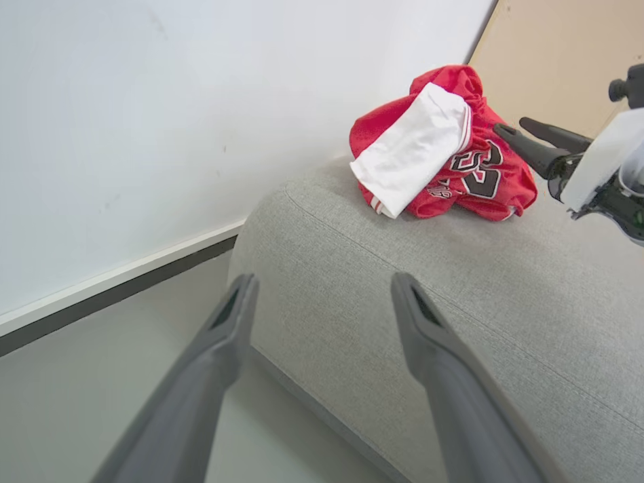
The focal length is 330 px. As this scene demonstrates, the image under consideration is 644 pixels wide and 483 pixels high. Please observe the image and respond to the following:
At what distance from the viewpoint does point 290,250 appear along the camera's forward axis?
1.257 feet

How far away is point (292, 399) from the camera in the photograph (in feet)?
1.754

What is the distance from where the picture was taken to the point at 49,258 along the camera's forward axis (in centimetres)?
44.9

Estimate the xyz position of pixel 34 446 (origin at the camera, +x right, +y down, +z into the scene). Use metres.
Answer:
(-0.358, 0.255, 0.377)

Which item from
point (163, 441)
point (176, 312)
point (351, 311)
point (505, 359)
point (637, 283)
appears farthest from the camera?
point (176, 312)

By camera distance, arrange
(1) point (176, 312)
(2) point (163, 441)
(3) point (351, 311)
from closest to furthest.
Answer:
(2) point (163, 441) < (3) point (351, 311) < (1) point (176, 312)

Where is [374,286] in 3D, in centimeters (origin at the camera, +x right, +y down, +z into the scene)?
(5.5, 4.7, 34.4)

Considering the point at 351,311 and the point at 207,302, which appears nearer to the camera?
the point at 351,311

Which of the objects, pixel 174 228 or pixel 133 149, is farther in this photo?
pixel 174 228

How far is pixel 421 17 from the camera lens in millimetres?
927

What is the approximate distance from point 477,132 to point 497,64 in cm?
123.2

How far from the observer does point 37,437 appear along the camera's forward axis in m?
0.386

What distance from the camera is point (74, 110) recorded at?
0.382 m

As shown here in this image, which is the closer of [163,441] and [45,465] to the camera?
[163,441]

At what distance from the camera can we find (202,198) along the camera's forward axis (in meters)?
0.637

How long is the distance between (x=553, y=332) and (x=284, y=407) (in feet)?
1.296

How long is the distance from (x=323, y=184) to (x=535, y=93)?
1.308 metres

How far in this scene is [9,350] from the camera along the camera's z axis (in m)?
0.453

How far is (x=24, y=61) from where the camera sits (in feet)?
1.051

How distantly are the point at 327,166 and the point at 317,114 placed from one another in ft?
1.262

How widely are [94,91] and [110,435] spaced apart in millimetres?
437

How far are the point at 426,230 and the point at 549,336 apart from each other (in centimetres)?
15.6

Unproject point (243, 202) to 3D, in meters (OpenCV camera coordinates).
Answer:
(-0.177, -0.088, 0.755)
